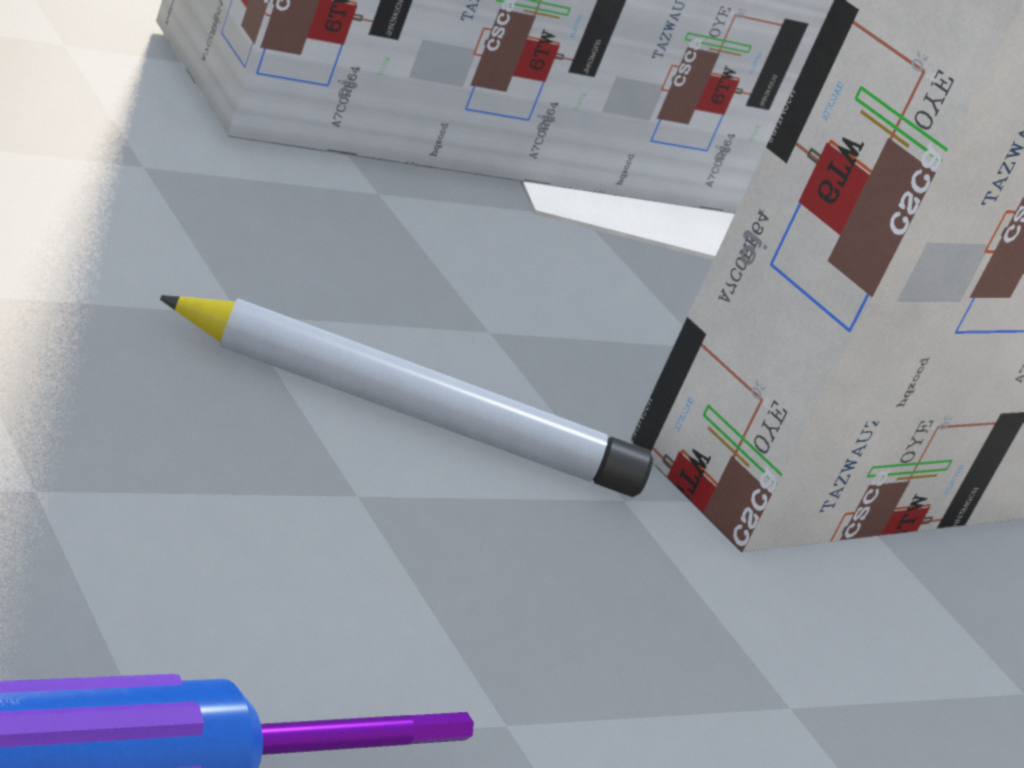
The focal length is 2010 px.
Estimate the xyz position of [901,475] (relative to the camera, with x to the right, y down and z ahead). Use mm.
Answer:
(75, 18, 387)

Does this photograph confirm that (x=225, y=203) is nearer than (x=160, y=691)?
No

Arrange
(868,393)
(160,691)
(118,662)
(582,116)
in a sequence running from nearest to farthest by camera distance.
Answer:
(160,691), (118,662), (868,393), (582,116)

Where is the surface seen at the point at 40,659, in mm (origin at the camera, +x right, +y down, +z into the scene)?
(-65, 38, 276)

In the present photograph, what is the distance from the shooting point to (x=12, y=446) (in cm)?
31.6

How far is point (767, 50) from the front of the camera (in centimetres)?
49.2

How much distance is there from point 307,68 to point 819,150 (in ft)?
0.45

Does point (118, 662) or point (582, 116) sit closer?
point (118, 662)

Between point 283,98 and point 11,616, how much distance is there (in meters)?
0.19

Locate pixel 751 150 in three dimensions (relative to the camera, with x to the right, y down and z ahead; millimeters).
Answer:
(61, -59, 509)

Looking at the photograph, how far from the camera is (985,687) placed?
0.36 meters

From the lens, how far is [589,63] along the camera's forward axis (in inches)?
18.62

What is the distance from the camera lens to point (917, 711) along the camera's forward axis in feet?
1.14

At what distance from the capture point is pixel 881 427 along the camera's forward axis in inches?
14.66

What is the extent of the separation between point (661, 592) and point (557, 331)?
0.09m

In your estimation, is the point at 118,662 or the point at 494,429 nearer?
the point at 118,662

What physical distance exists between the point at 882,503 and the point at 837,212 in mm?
67

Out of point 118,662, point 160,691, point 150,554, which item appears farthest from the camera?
point 150,554

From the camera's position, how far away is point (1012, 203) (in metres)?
0.35

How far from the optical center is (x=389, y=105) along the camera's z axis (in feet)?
1.50

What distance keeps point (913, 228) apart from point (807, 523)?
2.58 inches

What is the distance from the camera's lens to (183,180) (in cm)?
42.1

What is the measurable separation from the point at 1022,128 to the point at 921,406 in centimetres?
6.0
